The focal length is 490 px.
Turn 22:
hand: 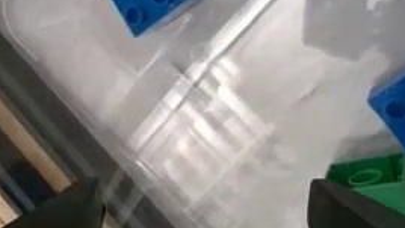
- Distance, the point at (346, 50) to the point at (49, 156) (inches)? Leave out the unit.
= 6.7
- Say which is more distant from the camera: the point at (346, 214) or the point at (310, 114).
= point at (310, 114)
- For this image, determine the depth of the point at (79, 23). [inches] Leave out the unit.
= 10.3
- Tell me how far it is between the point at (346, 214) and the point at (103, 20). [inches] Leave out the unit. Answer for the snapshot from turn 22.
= 7.7
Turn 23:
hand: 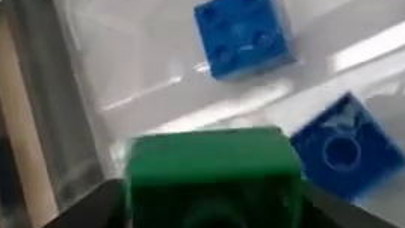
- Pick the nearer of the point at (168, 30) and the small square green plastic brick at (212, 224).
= small square green plastic brick at (212, 224)
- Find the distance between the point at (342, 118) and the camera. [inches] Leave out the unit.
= 7.6
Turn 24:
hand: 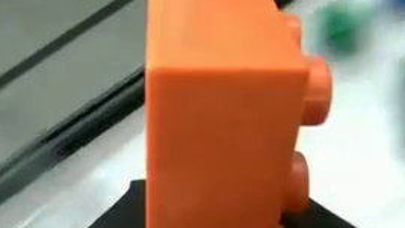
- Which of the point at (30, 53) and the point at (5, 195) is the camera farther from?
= point at (30, 53)
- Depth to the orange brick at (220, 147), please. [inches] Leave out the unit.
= 2.7
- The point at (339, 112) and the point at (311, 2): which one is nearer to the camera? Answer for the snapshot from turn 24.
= point at (339, 112)
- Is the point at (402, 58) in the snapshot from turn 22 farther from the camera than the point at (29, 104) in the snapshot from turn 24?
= no
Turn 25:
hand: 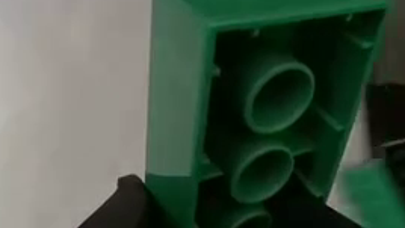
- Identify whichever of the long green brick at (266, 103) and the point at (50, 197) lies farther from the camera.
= point at (50, 197)
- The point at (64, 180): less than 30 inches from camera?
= yes
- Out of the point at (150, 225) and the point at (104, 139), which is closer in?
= point at (150, 225)
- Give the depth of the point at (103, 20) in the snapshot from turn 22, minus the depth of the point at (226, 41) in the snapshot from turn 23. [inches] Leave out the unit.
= 2.2
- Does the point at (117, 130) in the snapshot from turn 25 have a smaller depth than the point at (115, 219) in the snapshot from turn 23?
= no
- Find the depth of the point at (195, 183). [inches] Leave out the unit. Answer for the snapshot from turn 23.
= 3.5
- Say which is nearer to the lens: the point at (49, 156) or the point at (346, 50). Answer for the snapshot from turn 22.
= point at (346, 50)
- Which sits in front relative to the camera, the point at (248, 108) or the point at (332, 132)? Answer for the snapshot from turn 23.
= point at (332, 132)
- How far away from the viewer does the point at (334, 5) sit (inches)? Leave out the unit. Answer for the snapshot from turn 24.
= 15.1
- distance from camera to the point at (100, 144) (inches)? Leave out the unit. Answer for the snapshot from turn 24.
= 15.2
